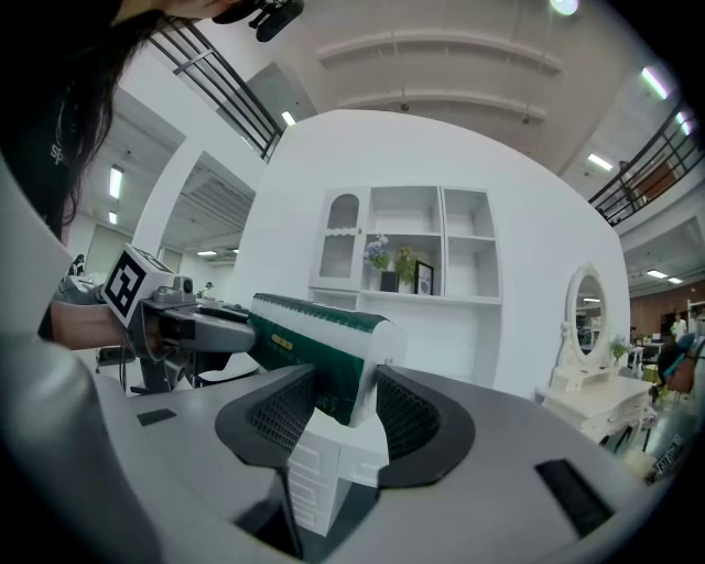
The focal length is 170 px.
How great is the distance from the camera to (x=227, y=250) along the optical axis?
4.077 meters

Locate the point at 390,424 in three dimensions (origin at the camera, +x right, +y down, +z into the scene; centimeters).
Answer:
(2.5, 9.2, 8.6)

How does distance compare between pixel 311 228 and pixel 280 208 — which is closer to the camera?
pixel 311 228

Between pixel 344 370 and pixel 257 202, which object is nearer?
pixel 344 370

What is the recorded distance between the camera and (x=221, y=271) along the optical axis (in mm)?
4559

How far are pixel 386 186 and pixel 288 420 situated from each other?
3.535ft

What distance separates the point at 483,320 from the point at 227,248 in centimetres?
547.8

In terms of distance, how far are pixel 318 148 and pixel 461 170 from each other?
4.752ft

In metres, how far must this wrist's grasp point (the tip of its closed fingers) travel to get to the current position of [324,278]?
0.792

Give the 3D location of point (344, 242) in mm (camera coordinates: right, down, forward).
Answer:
(-38, -209, 896)

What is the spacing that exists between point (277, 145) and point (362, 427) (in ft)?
10.492

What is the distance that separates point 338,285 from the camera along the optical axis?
0.851 m

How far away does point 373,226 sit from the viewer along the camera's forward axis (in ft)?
3.540

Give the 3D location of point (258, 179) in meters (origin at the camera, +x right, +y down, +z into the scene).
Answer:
(-1.127, -1.240, 1.681)

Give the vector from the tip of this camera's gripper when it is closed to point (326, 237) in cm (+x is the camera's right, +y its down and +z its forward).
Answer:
(-13.4, -30.4, 82.8)

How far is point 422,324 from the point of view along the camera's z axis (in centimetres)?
93.4

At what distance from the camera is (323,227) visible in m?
0.954

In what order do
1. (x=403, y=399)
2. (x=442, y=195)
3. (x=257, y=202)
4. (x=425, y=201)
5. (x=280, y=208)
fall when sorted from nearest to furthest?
(x=403, y=399) < (x=442, y=195) < (x=425, y=201) < (x=280, y=208) < (x=257, y=202)

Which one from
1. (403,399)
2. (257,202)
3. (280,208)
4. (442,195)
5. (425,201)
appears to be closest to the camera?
(403,399)

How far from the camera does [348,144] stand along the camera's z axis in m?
1.410

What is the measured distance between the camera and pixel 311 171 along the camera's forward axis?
1465 millimetres

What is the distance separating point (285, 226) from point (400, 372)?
1531 mm

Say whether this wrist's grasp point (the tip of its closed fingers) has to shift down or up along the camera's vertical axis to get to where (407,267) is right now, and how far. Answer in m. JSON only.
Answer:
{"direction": "up", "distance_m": 0.131}

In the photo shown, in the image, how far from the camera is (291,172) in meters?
1.561

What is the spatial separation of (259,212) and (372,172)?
1.219 m

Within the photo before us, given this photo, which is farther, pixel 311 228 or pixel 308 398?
pixel 311 228

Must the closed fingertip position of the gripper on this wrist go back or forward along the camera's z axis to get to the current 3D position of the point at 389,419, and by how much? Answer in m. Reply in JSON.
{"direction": "back", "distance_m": 0.019}
